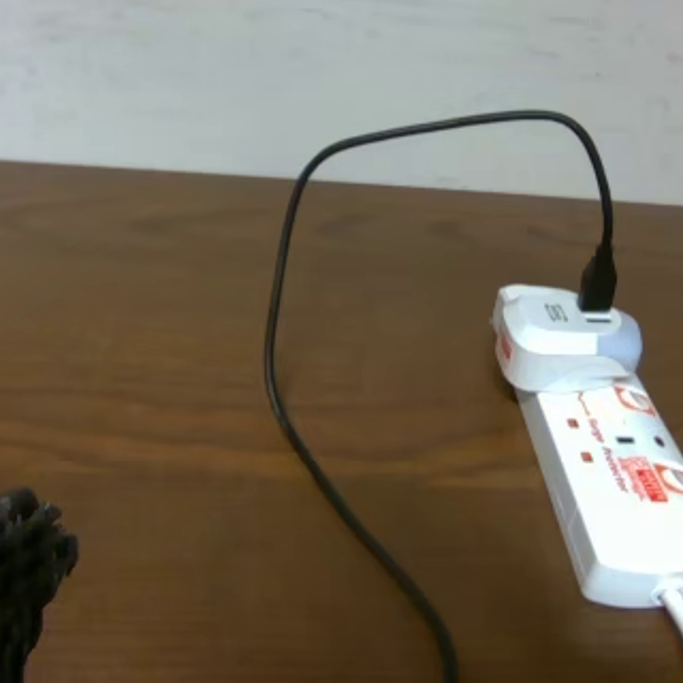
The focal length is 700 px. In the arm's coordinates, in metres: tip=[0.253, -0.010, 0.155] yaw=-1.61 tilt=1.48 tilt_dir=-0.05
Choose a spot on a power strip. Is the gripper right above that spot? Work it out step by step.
Power strip: pixel (626, 479)
Going straight down, the gripper lands: below the picture
Error right in the picture ≈ 0.112 m
Error up in the picture ≈ 0.155 m
Picture right, in the arm's axes = (cos(yaw), sin(yaw)) = (cos(-1.61), sin(-1.61)) = (-0.039, -0.999)
Picture up, in the arm's axes = (-sin(yaw), cos(yaw)) = (0.999, -0.039)
Move = error right * picture right + error up * picture up = 0.112 * (-0.039, -0.999) + 0.155 * (0.999, -0.039) = (0.150, -0.118) m
Goal = tip + move = (0.253, -0.010) + (0.150, -0.118) = (0.403, -0.128) m
Length of the move = sqrt(0.150^2 + (-0.118)^2) = 0.191 m
Lined up (within 0.02 m)? 0.191 >= 0.02, so no
